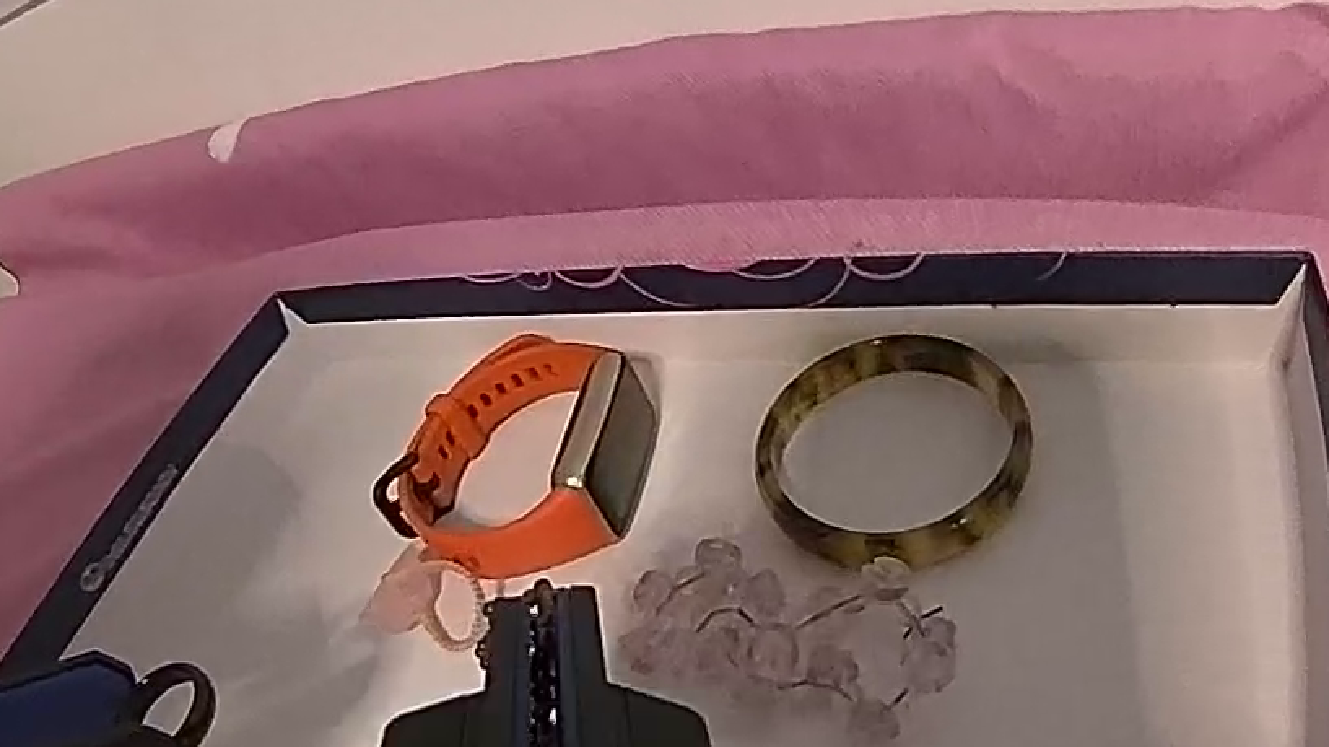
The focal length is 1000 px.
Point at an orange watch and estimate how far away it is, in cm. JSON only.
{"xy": [586, 515], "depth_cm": 21.5}
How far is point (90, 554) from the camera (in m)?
0.264
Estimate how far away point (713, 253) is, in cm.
24.1
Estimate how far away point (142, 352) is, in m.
0.387
